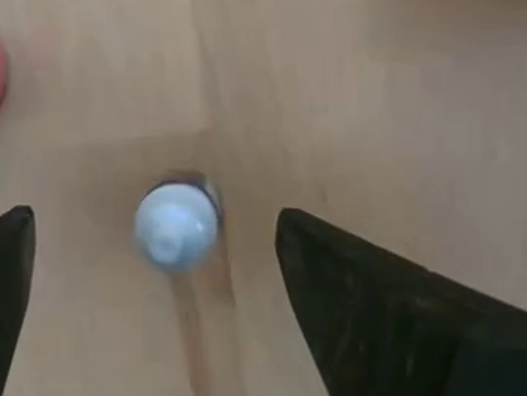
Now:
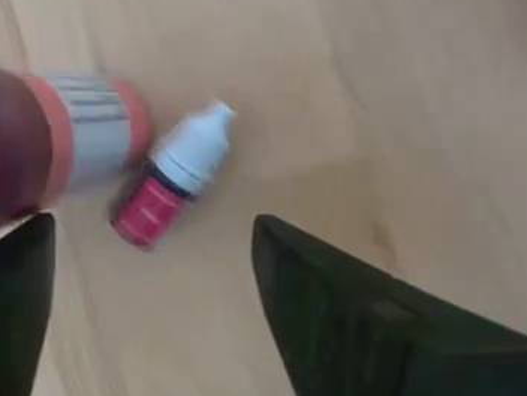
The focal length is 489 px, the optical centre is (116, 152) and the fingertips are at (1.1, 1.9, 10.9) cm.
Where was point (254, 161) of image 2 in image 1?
[100, 120]
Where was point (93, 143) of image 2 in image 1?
out of view
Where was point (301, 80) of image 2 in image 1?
[162, 50]
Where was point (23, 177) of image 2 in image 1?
out of view
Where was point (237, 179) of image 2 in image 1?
[76, 138]
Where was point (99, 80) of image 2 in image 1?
out of view
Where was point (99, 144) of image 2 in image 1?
out of view
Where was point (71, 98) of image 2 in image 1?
out of view
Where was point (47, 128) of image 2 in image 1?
out of view
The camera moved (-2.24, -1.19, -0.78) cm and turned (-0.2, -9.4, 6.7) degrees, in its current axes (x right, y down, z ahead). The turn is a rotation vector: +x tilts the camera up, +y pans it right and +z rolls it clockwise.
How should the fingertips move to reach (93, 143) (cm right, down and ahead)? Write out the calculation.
Match in image 1: out of view, so can't triangulate
Depth ≈ 11.6 cm
Right of the camera = (x - centre x) · depth / focal length = (93 - 116) · 11.6 / 489 = -0.5 cm
Down from the camera = (y - centre y) · depth / focal length = (143 - 152) · 11.6 / 489 = -0.2 cm
From the fingertips = (right, down, depth) - fingertips = (-0.5, -0.2, 11.6) - (1.1, 1.9, 10.9) = (-1.6, -2.1, 0.7) cm
Between the fingers? maybe
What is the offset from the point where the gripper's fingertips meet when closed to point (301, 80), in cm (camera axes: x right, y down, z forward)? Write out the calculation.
Match in image 1: (162, 50)
Lens distortion: small
Corrected for the turn = (162, 50) rotated by (0.2, 9.4, -6.7) degrees = (232, 36)
Shift in x = 232 - 301 = -69 px
Pixels from centre = 232 - 116 = 116 px
Depth = (focal length · move right - pixels from centre · move ahead) / shift = (489 · (-2.24) - 116 · (-0.78)) / (-69) = (-1095.36 - (-90.48)) / (-69) = -1004.88 / (-69) = 14.6 cm
Right of the camera = (x - centre x) · depth / focal length = (301 - 116) · 14.6 / 489 = 5.5 cm
Down from the camera = (y - centre y) · depth / focal length = (80 - 152) · 14.6 / 489 = -2.1 cm
From the fingertips = (right, down, depth) - fingertips = (5.5, -2.1, 14.6) - (1.1, 1.9, 10.9) = (4.4, -4.0, 3.7) cm
Between the fingers? no
